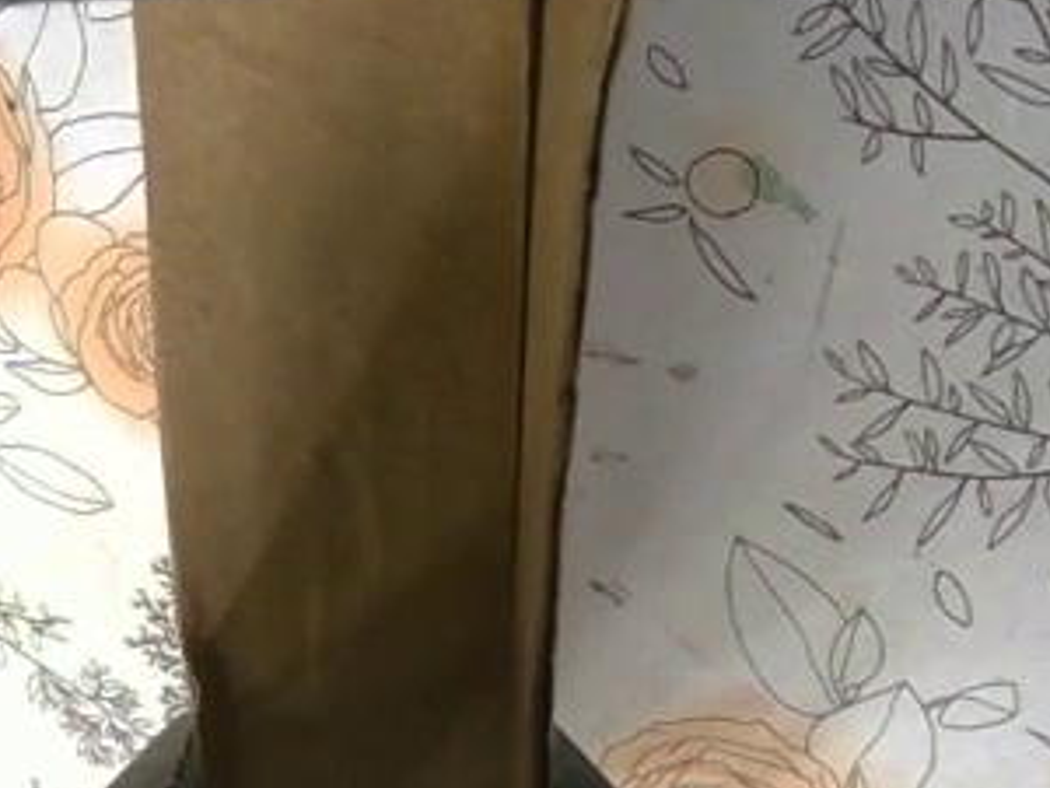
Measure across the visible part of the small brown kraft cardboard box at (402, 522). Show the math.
Actual size ≈ 2.8 cm
Edges: (168, 499), (555, 537)
Apparent size = √((555 - 168)² + (537 - 499)²) = 389 px
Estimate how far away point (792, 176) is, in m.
0.17
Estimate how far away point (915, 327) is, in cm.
17.4
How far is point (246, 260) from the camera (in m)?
0.10
